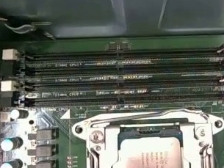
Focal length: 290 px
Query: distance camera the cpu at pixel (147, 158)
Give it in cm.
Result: Close to 18.9 cm.
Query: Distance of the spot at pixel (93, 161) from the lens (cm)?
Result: It's 19.5 cm away.
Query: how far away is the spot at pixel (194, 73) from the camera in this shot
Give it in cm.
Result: Around 19.7 cm.
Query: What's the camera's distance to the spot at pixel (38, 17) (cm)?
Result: It's 17.9 cm away.
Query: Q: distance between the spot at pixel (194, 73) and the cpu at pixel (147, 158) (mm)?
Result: About 65 mm apart.
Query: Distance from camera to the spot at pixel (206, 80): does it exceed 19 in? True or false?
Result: false
